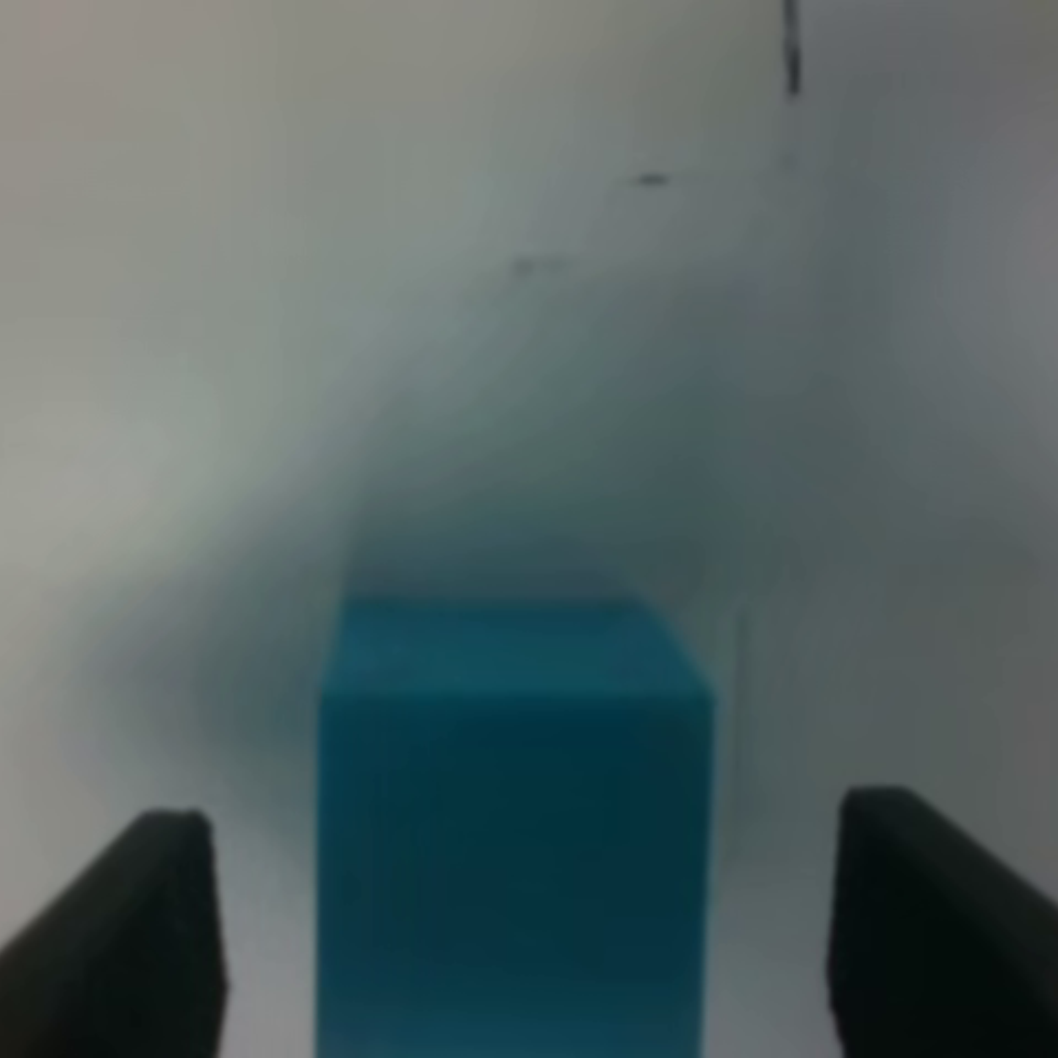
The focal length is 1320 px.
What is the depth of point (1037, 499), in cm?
16.3
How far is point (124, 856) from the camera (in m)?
0.105
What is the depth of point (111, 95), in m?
0.154
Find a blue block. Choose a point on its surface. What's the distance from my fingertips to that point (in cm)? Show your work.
Where the fingertips would meet: pixel (509, 878), depth ≈ 12.0 cm
Blue block: pixel (519, 750), depth ≈ 13.3 cm
Forward = object depth − fingertip depth = 13.3 − 12.0 = 1.3 cm
Right of the fingertips ≈ 0.1 cm
Down from the fingertips ≈ -0.9 cm
Total distance = √(forward² + right² + down²) = √(1.3² + 0.1² + (-0.9)²) = 1.6 cm
